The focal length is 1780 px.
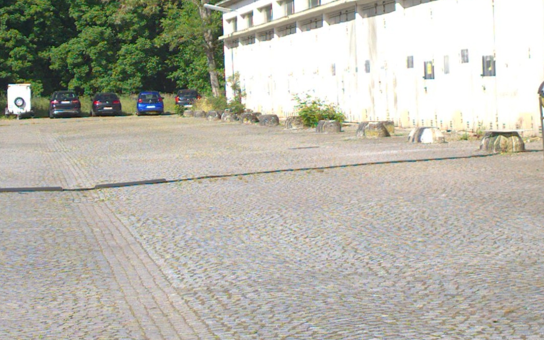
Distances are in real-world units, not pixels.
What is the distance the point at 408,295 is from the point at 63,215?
10.9 m

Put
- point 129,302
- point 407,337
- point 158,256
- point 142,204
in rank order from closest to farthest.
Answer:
point 407,337 → point 129,302 → point 158,256 → point 142,204

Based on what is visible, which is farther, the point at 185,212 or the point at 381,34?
the point at 381,34

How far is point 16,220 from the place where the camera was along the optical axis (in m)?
21.7

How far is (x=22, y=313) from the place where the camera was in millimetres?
12264

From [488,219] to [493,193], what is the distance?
392 centimetres

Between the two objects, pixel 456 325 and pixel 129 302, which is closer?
pixel 456 325

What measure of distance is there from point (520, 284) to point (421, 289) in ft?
2.32

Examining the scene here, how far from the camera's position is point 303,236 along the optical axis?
18086 mm

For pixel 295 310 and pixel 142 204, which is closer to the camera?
pixel 295 310

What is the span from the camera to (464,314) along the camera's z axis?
1130cm

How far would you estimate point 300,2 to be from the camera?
71.3m

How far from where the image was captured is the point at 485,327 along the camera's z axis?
10699 mm

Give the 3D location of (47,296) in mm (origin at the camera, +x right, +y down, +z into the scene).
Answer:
(-1691, 945, 13348)

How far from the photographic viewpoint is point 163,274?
1512 centimetres

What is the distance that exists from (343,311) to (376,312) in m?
0.22

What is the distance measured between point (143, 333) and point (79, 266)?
4.50 meters

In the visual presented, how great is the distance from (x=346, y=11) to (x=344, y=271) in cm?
4603

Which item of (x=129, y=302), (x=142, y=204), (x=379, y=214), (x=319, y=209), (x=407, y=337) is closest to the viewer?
(x=407, y=337)

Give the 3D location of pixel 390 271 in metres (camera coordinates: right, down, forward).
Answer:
(0.93, 0.79, 14.06)

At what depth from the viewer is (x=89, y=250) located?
57.1 ft

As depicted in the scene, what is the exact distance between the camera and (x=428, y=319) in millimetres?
11263

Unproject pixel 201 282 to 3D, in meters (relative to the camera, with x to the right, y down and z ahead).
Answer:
(-0.56, 0.89, 14.15)
